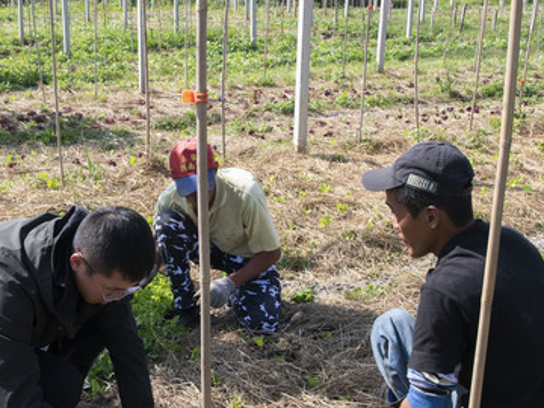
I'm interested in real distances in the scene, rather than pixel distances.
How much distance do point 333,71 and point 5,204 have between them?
26.3 ft

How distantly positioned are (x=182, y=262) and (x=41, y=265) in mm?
1552

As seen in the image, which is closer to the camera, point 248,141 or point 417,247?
point 417,247

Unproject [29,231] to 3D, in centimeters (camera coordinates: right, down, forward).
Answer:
(-85, 10, 244)

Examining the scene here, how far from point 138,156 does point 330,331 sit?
368cm

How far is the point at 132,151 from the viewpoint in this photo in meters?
7.18

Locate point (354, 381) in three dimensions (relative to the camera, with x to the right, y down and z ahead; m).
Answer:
(0.36, 0.80, 3.29)

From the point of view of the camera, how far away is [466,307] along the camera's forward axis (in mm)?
2144

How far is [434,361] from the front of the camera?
2155mm

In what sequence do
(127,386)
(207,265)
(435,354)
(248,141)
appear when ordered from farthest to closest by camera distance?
(248,141) → (127,386) → (435,354) → (207,265)

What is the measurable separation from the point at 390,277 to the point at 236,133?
3959 mm

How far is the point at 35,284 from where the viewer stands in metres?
2.30

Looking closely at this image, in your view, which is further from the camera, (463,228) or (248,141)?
(248,141)

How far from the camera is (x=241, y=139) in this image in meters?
7.90

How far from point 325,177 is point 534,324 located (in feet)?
14.6

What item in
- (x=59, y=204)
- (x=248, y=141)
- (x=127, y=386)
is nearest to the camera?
(x=127, y=386)

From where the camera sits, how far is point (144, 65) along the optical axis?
28.6ft

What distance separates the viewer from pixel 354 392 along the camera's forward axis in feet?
10.6

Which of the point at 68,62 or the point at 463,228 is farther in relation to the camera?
the point at 68,62

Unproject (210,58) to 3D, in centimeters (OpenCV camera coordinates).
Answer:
(-121, -280, 1397)

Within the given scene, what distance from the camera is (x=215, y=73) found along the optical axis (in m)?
12.2

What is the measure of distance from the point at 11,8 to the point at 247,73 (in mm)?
17002

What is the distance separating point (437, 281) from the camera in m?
2.19
